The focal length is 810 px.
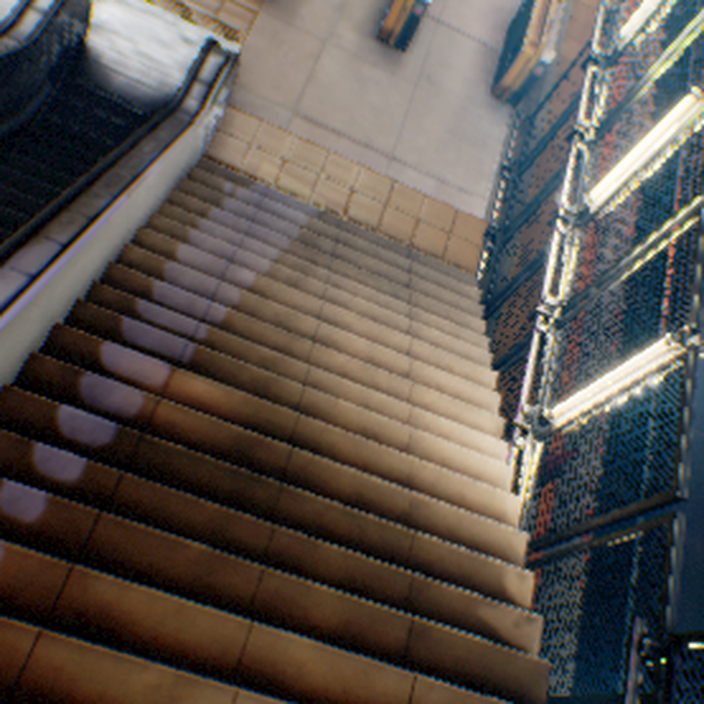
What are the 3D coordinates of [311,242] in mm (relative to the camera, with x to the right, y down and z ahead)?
(-452, -1331, 9879)

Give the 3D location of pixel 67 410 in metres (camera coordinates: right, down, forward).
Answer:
(-1.87, 0.38, 5.63)

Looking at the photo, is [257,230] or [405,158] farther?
[405,158]

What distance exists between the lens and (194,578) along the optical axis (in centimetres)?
498

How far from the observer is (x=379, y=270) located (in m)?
10.0

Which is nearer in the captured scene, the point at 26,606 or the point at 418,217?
the point at 26,606

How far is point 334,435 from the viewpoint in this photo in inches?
260

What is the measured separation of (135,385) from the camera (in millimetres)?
6320

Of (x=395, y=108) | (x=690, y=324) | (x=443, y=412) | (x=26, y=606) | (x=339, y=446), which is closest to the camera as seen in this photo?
(x=26, y=606)

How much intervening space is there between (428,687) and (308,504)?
1.55 meters

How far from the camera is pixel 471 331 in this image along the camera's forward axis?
9.48 meters

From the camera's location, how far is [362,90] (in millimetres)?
12020

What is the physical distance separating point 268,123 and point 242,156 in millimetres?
699

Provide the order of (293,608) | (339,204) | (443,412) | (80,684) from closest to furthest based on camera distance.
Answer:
(80,684) < (293,608) < (443,412) < (339,204)

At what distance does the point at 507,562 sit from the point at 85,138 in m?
7.46

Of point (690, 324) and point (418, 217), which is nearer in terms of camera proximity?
point (690, 324)

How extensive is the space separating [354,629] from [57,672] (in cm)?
176

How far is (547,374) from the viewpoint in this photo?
799 centimetres

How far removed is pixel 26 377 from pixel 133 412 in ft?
2.47

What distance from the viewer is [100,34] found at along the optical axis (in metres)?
11.1

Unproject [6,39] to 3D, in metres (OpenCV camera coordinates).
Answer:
(-3.75, -3.44, 9.19)

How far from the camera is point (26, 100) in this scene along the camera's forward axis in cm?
970

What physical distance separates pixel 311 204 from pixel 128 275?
13.3ft
